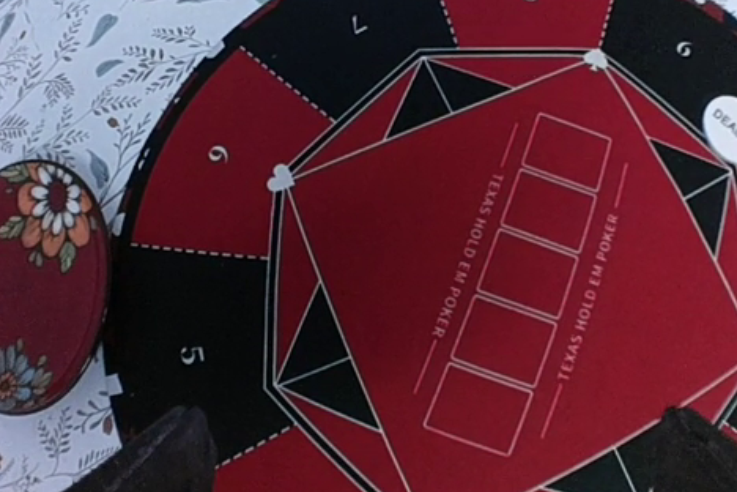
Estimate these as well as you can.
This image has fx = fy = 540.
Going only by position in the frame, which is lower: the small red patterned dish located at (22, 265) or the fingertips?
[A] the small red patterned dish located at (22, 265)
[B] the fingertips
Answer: B
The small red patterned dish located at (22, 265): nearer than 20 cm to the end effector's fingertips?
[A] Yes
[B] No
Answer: B
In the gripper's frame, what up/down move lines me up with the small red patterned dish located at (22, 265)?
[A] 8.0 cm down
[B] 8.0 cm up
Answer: A
